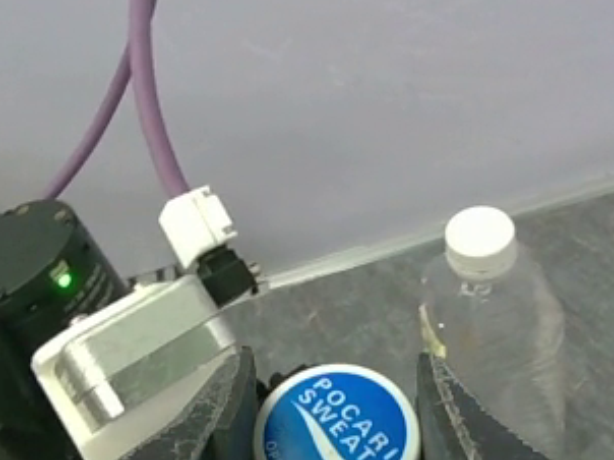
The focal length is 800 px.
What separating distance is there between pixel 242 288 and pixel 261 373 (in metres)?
0.485

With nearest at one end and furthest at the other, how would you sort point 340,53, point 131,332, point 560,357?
point 131,332, point 560,357, point 340,53

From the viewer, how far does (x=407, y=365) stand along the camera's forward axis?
674mm

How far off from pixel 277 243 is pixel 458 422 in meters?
0.732

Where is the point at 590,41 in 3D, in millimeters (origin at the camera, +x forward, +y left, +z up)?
(742, -267, 177)

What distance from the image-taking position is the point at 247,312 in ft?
2.501

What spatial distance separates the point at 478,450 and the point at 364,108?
0.669 meters

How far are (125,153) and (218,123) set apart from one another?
3.51 inches

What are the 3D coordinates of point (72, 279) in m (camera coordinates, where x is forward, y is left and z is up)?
(0.281, 0.081, -0.018)

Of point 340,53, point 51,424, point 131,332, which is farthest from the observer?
point 340,53

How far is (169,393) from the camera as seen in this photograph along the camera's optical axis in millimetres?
211

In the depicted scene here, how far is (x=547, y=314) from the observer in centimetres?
46.9

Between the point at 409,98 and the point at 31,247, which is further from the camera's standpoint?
the point at 409,98

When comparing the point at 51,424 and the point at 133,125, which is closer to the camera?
the point at 51,424

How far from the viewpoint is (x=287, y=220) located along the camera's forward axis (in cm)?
82.0

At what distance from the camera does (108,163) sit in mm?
738

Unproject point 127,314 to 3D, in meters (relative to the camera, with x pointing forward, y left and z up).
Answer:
(0.210, 0.047, -0.022)

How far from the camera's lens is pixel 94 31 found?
0.658 metres

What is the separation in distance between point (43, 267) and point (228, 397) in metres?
0.169

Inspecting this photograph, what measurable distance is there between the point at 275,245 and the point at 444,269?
383mm

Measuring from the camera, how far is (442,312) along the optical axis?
0.478 metres

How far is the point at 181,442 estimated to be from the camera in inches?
3.88

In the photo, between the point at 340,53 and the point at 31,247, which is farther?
the point at 340,53
